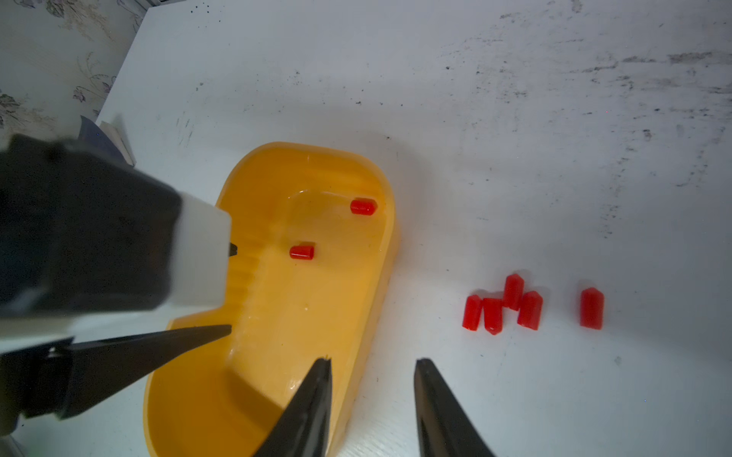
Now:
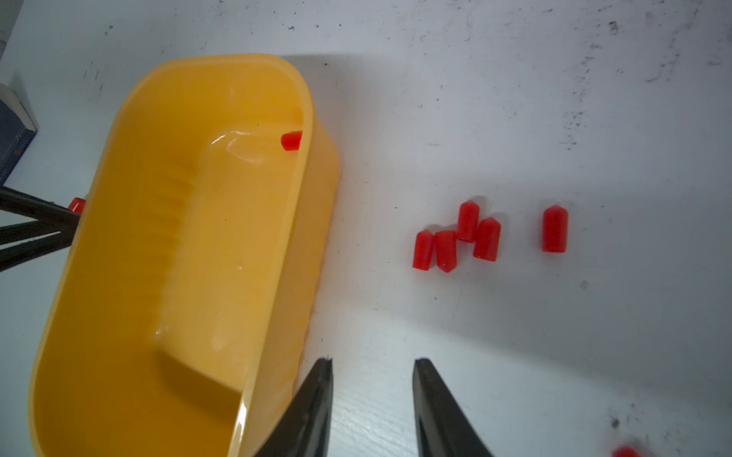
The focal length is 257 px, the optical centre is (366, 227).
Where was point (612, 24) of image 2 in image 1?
[646, 132]
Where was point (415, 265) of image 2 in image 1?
[465, 324]
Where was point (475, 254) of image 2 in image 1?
[519, 321]
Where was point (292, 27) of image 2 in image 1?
[359, 102]
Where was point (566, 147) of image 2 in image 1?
[603, 235]
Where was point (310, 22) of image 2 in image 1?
[375, 99]
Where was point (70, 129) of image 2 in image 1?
[162, 166]
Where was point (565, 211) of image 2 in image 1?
[601, 294]
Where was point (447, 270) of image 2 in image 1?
[494, 332]
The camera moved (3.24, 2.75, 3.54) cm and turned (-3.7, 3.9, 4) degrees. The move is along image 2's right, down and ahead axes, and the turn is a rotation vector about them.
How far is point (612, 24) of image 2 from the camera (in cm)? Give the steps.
In image 1: (646, 132)
Lens distortion: small, but non-square pixels can throw off triangulation
Depth by eye ~ 16.0 cm
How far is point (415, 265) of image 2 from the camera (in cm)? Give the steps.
In image 1: (465, 324)
Lens distortion: small
Corrected for the turn = (465, 324) rotated by (3.7, -3.9, -4) degrees = (449, 297)
Parallax in x = 449 - 415 = 34 px
Pixels from centre = 449 - 366 = 83 px
Depth = (focal length * move right - pixels from centre * move ahead) / parallax = (257 * 3.24 - 83 * 3.54) / 34 = (832.68 - 293.82) / 34 = 538.86 / 34 = 15.8 cm
